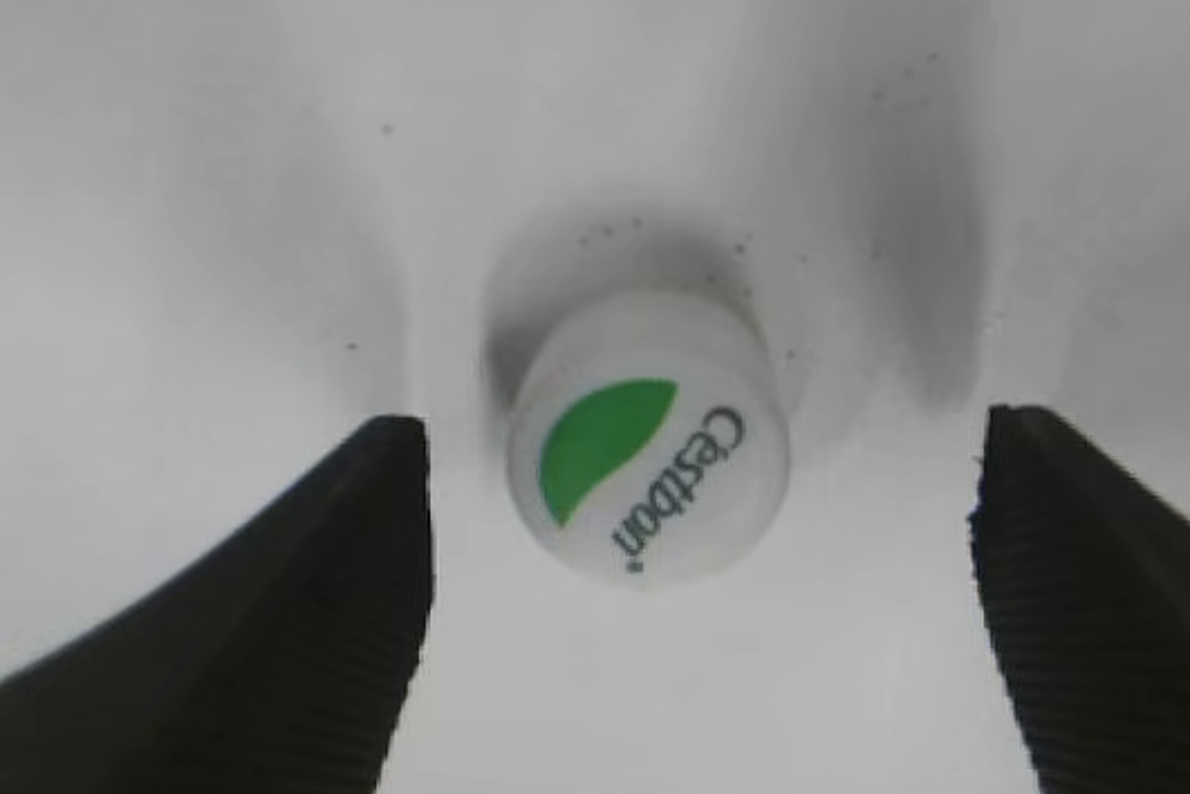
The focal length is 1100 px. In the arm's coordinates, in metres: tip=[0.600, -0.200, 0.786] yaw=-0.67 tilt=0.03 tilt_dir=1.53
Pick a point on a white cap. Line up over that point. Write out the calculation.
White cap: at (651, 427)
Spot straight below the gripper: (712, 495)
Gap right in the image ≈ -0.007 m
Gap up in the image ≈ 0.010 m
Image right, in the arm's axes = (cos(yaw), sin(yaw)) = (cos(-0.67), sin(-0.67)) = (0.784, -0.621)
Image up, in the arm's axes = (-sin(yaw), cos(yaw)) = (0.621, 0.784)
Move = gap right · image right + gap up · image up = -0.007 · (0.784, -0.621) + 0.010 · (0.621, 0.784) = (0.001, 0.012) m
Goal = tip + move = (0.600, -0.200) + (0.001, 0.012) = (0.601, -0.188) m
Length of the move = √(0.001² + 0.012²) = 0.012 m
Already lined up (within 0.02 m)? 0.012 < 0.02, so yes
